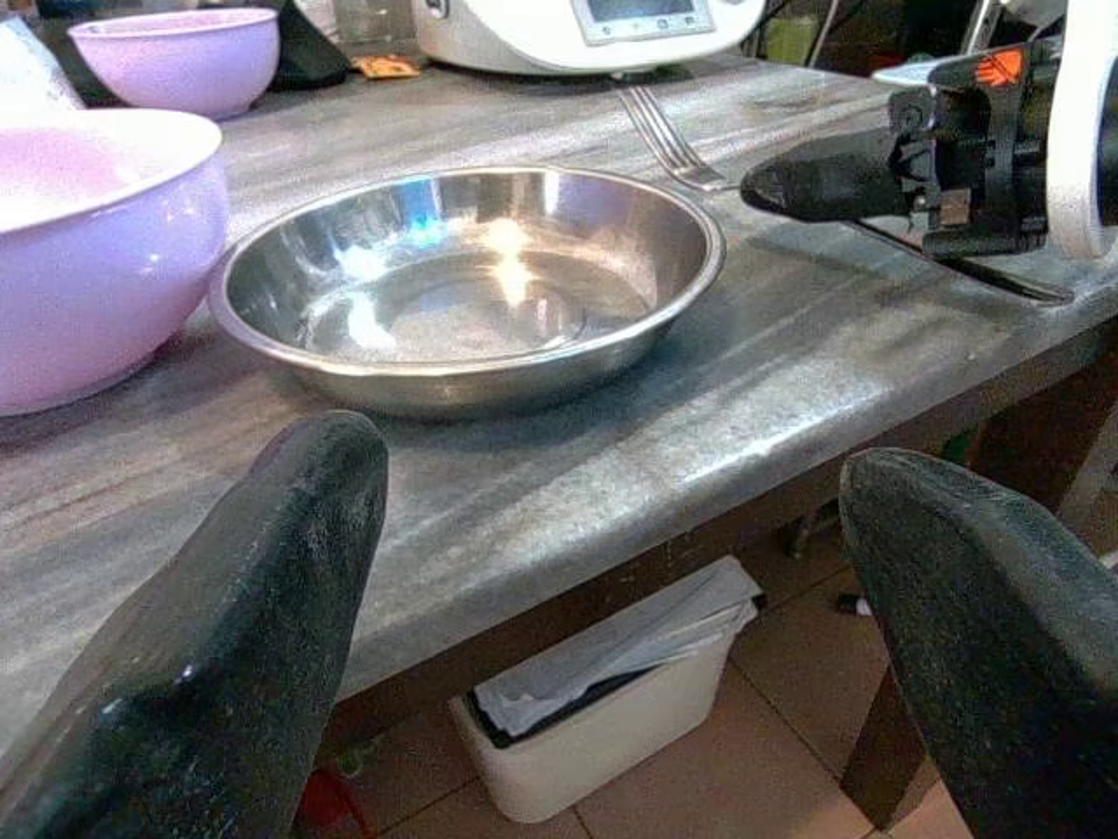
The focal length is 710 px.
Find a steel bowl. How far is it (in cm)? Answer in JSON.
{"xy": [467, 292], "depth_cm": 25.2}
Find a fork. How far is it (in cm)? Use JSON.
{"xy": [682, 161], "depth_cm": 37.8}
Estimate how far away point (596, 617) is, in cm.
18.6
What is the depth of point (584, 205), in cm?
27.0
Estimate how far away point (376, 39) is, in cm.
64.9
